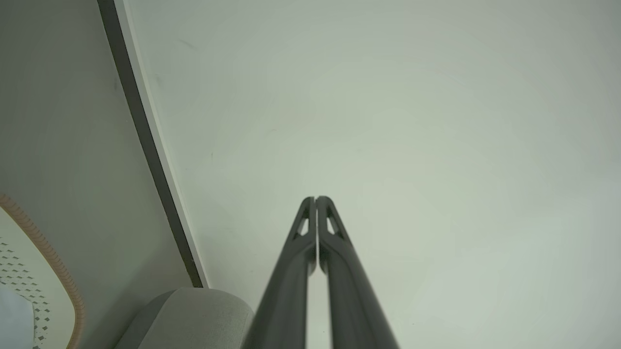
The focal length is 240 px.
Quick one: depth of the spot at (465, 146)? 63.8 centimeters.
Please compute the straight-line distance between the spot at (97, 231) and the spot at (81, 226). 4.6 centimeters.
Report the depth value at the spot at (363, 157). 66.3 centimeters.
Is the spot at (533, 268) further away from the camera than the spot at (216, 105)? Return a boolean. True
Are the camera and the spot at (222, 26) more than 30 centimeters apart? Return a boolean. True
Looking at this photo, what's the depth of the spot at (81, 226)? 48.5 centimeters.
Guess how far the spot at (97, 231) is from the lens. 52.6 centimeters.
